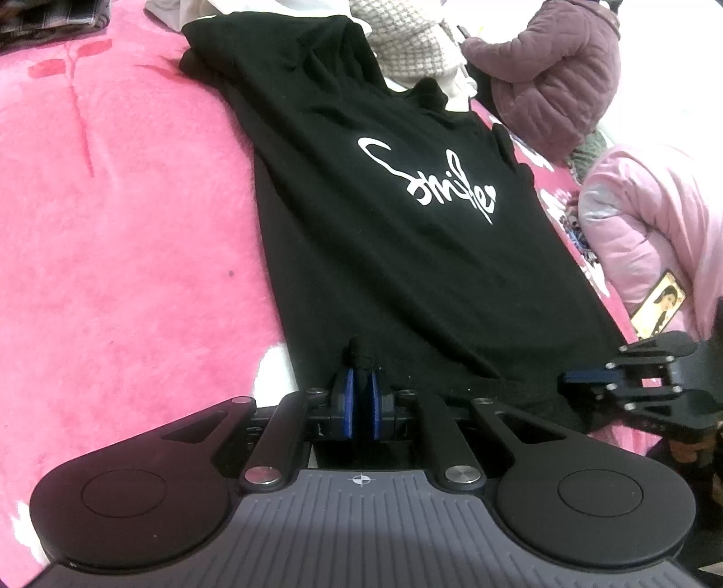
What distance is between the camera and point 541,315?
27.0cm

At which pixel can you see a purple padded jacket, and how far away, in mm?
(551,77), 669 mm

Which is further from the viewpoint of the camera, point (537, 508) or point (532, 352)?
point (532, 352)

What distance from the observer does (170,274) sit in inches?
5.48

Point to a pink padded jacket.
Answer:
(655,226)

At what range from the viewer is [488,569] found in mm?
37

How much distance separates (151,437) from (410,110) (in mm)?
427

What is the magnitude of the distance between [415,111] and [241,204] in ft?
1.006

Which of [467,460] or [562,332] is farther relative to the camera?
[562,332]

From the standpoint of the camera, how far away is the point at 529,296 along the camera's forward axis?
0.277 meters

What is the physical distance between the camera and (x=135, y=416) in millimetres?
103

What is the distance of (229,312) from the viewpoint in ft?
0.482

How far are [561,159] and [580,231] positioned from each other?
1.663 feet

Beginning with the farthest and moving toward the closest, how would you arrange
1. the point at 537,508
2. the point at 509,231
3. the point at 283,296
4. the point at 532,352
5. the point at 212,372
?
the point at 509,231 > the point at 532,352 > the point at 283,296 > the point at 212,372 > the point at 537,508

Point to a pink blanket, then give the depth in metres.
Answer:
(127, 235), 0.134 metres

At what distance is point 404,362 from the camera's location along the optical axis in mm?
177

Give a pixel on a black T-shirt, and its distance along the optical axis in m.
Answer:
[398, 253], 0.214 m

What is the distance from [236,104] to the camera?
0.212 m

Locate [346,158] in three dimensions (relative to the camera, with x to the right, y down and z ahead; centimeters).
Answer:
(-1.2, -10.3, 23.8)

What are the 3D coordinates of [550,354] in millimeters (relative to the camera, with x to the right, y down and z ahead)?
(153, 48, 246)

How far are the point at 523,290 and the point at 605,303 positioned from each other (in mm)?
300
